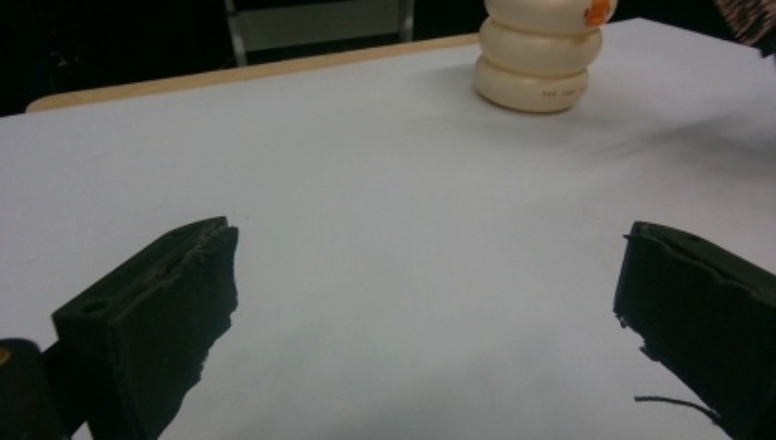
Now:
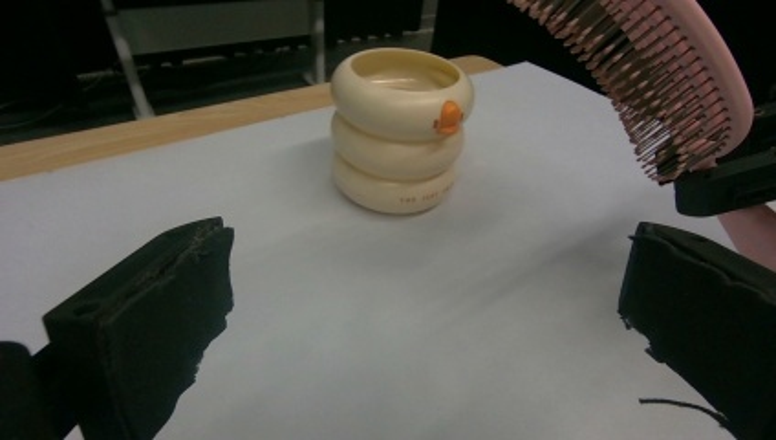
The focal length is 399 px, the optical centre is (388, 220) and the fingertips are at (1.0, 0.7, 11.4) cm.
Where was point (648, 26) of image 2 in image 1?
out of view
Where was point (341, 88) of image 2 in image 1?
out of view
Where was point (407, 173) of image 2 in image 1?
[551, 67]
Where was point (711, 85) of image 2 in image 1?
out of view
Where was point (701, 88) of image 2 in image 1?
out of view
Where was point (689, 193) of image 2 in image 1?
out of view
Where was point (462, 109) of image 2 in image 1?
[609, 3]
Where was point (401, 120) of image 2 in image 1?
[554, 10]
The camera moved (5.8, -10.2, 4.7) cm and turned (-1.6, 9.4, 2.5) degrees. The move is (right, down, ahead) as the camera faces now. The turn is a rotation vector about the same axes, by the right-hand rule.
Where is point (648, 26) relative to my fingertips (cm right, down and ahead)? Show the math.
Same point in image 1: out of view, so can't triangulate
Depth by eye ≈ 13.6 cm
Right of the camera ≈ 9.0 cm
Down from the camera ≈ -6.7 cm
From the fingertips = (right, down, depth) - fingertips = (9.0, -6.7, 13.6) - (1.0, 0.7, 11.4) = (8.0, -7.4, 2.2) cm
Between the fingers? no
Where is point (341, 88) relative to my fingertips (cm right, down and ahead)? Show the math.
Same point in image 1: out of view, so can't triangulate
Depth by eye ≈ 26.5 cm
Right of the camera = (x - centre x) * depth / focal length = (341 - 388) * 26.5 / 399 = -3.1 cm
Down from the camera = (y - centre y) * depth / focal length = (88 - 220) * 26.5 / 399 = -8.8 cm
From the fingertips = (right, down, depth) - fingertips = (-3.1, -8.8, 26.5) - (1.0, 0.7, 11.4) = (-4.1, -9.5, 15.1) cm
Between the fingers? no
